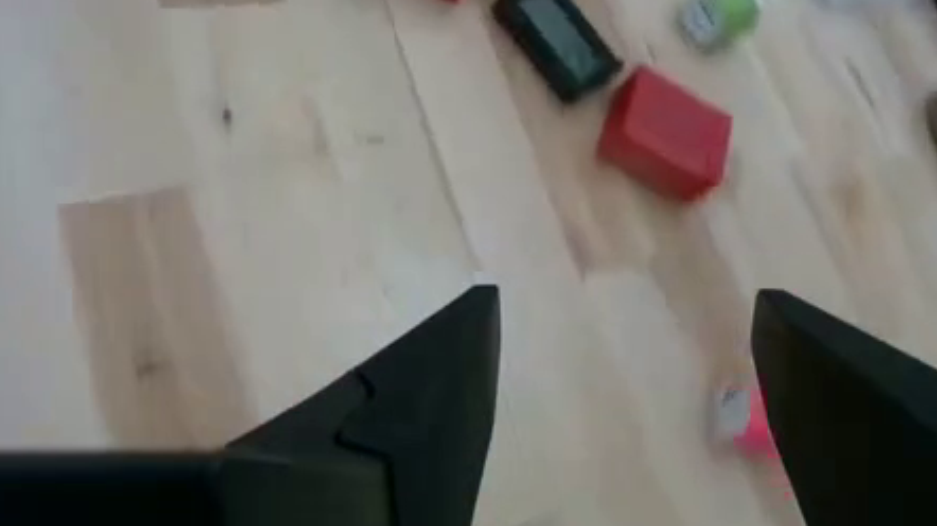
Q: how far forward must the claw go to be level with the red block at (664, 132)
(Unit: millimeters) No need to be exact. Use a full sentence.
A: The axial distance from the jaws to the red block at (664, 132) is 213 mm.
Q: Where does the red block at (664, 132) sit, left or right, with respect to the gripper? Use a full sentence.
A: To grasp the red block at (664, 132), the jaws have to slide right.
